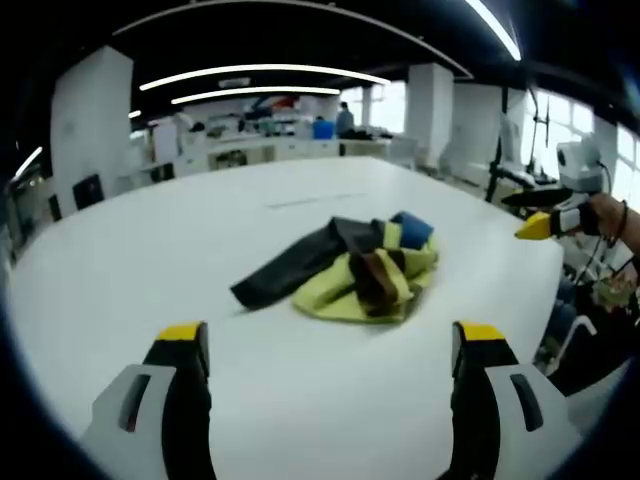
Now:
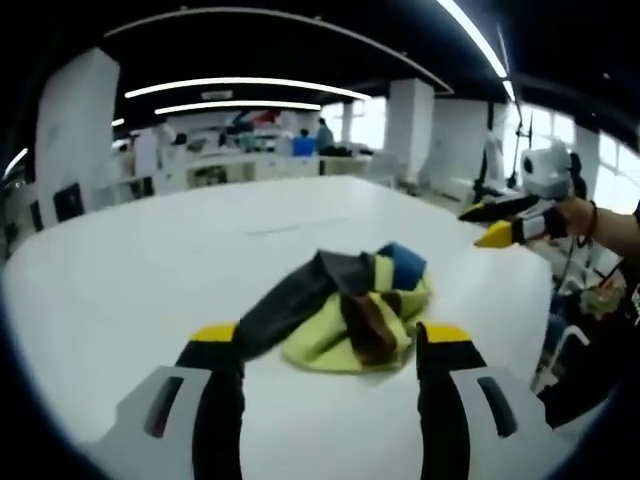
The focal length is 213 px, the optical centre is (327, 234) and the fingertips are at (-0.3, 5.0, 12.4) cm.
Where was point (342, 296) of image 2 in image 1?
[352, 254]
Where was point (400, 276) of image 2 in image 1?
[407, 238]
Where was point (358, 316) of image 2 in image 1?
[365, 271]
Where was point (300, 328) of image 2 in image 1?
[311, 281]
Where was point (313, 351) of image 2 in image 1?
[321, 301]
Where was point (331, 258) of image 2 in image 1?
[344, 223]
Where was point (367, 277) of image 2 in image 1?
[376, 239]
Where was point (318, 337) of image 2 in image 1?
[327, 289]
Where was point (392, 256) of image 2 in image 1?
[401, 222]
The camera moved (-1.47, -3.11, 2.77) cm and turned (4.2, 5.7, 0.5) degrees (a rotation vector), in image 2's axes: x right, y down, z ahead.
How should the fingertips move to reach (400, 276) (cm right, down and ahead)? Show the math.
Match in image 1: (407, 238)
Lens distortion: too large to triangulate
Depth ≈ 28.6 cm
Right of the camera ≈ 10.3 cm
Down from the camera ≈ 5.9 cm
From the fingertips = (right, down, depth) - fingertips = (10.3, 5.9, 28.6) - (-0.3, 5.0, 12.4) = (10.6, 0.9, 16.2) cm
Between the fingers? no
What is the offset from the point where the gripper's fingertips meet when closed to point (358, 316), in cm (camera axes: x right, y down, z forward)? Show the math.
Match in image 1: (365, 271)
Lens distortion: too large to triangulate
Depth ≈ 22.7 cm
Right of the camera ≈ 3.5 cm
Down from the camera ≈ 9.2 cm
From the fingertips = (right, down, depth) - fingertips = (3.5, 9.2, 22.7) - (-0.3, 5.0, 12.4) = (3.8, 4.2, 10.3) cm
Between the fingers? no
